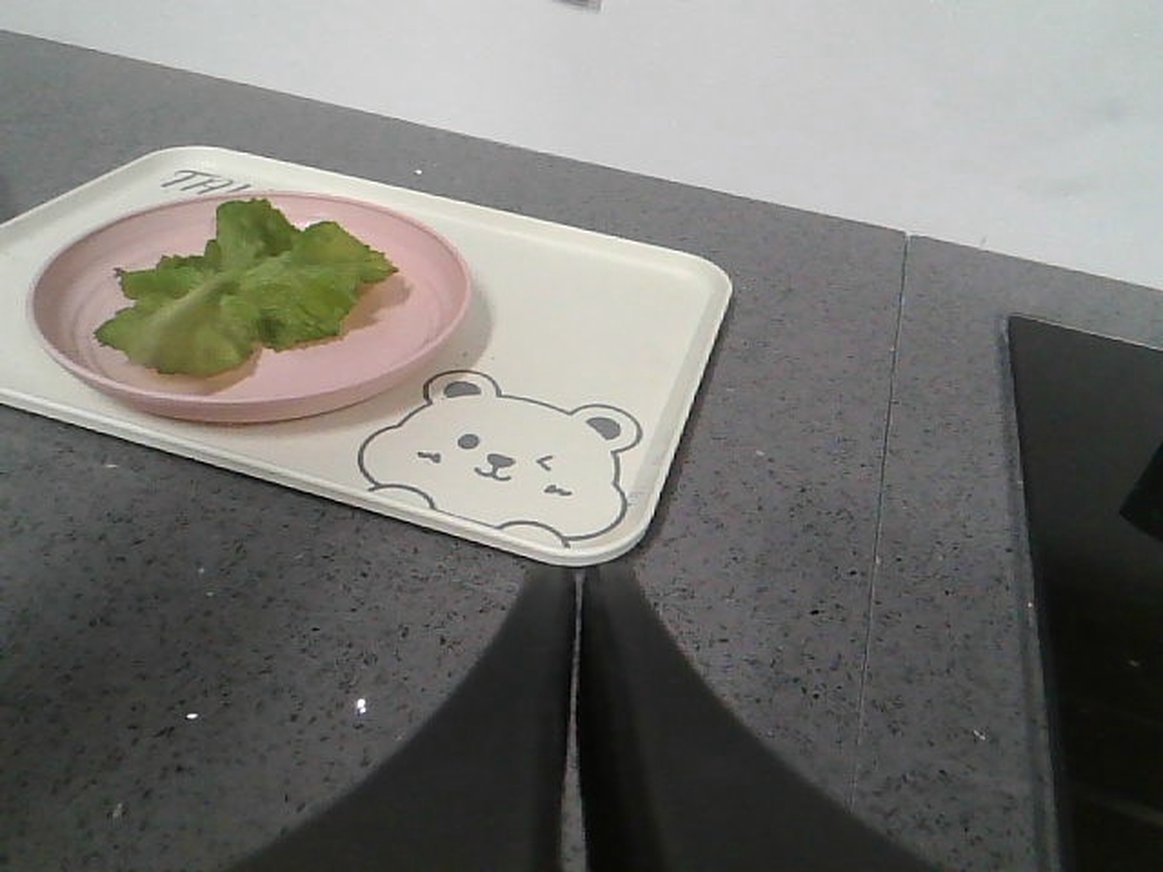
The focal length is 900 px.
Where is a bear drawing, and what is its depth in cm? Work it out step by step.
Position in the image: (486, 455)
Opposite edges: (390, 425), (621, 484)
Apparent size = √((621 − 390)² + (484 − 425)²) = 238 px
True size ≈ 10.5 cm
Distance from the camera = focal length × true size ÷ apparent size = 900 × 10.5 ÷ 238 = 39.7 cm
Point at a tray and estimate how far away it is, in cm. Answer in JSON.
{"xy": [531, 444], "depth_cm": 40.1}
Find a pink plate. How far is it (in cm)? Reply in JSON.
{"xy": [406, 317], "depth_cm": 46.7}
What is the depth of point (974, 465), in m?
0.430
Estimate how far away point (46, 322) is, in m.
0.406
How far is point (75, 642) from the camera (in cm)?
29.5
